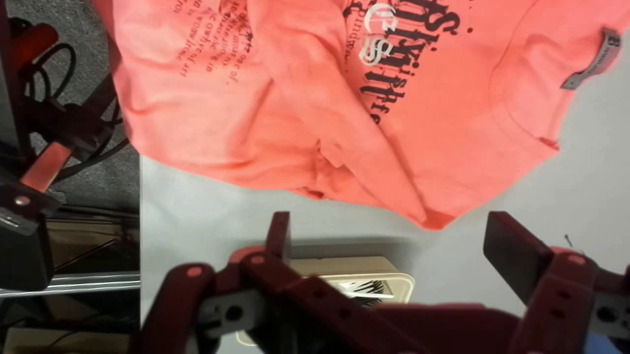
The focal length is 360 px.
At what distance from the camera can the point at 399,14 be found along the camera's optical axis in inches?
10.42

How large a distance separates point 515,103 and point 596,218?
0.274 meters

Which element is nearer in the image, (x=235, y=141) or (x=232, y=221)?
(x=235, y=141)

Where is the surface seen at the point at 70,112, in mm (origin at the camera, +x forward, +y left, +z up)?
(324, 220, 59)

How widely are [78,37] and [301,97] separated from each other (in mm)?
1114

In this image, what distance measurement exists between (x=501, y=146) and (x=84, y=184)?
1347mm

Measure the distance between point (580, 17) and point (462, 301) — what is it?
443 mm

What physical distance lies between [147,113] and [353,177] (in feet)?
0.646

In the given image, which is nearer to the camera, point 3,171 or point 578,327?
point 578,327

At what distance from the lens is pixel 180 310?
92 millimetres

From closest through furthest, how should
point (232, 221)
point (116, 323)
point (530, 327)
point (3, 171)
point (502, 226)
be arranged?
point (530, 327), point (502, 226), point (3, 171), point (232, 221), point (116, 323)

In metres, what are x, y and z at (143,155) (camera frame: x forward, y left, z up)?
(0.342, 0.163, 0.021)

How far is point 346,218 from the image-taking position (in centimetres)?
42.4

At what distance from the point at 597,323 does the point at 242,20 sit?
268mm

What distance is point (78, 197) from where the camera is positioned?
1296 mm

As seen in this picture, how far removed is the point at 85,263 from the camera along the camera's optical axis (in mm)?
1318

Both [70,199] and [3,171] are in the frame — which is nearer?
[3,171]

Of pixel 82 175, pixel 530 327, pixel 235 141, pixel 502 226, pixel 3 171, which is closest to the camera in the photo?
pixel 530 327

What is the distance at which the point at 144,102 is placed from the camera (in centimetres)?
30.6

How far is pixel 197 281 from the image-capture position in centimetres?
10.4

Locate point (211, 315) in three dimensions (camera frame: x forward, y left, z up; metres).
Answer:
(0.107, 0.031, -0.041)

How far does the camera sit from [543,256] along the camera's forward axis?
0.403 ft

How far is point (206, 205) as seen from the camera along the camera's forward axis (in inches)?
15.33
